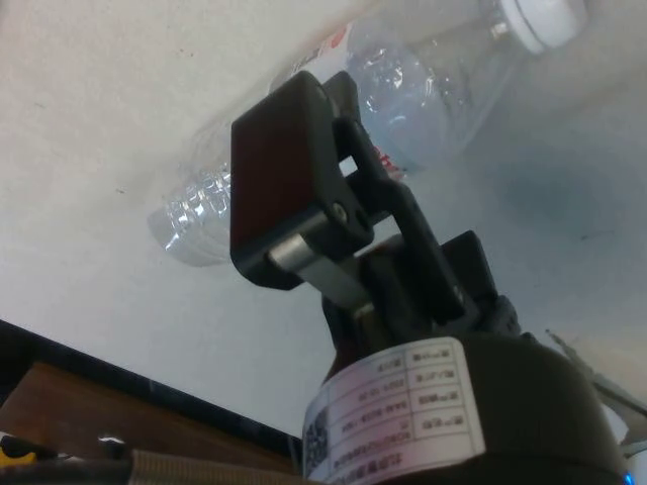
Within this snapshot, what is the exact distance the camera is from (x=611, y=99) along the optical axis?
0.903 feet

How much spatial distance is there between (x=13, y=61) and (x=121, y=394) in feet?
1.95

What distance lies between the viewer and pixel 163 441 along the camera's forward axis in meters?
0.94

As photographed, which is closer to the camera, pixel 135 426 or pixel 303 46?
pixel 303 46

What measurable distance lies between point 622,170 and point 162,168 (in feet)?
0.82

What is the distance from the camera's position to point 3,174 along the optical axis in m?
0.40

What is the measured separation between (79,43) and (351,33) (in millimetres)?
147

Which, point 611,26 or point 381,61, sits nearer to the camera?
point 381,61

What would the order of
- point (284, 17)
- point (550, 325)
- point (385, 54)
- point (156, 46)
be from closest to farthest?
1. point (385, 54)
2. point (284, 17)
3. point (156, 46)
4. point (550, 325)

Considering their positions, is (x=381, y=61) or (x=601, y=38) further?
(x=601, y=38)

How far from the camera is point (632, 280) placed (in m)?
0.37

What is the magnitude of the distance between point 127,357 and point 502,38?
50.2cm

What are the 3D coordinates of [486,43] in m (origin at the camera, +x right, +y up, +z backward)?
(0.057, 0.075, -0.221)

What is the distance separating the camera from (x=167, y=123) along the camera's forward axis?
336mm

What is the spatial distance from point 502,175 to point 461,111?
100 millimetres

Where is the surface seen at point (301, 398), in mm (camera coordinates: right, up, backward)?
(-24, -146, -618)

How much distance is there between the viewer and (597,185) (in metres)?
0.32

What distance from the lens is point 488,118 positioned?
296 mm

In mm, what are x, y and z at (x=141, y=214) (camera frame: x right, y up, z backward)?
(-122, 26, -409)

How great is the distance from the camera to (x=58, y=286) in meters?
0.51

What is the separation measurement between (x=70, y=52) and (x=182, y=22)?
6.7 cm

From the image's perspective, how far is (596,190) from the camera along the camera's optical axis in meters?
0.32

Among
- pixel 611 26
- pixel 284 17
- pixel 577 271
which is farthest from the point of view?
pixel 577 271
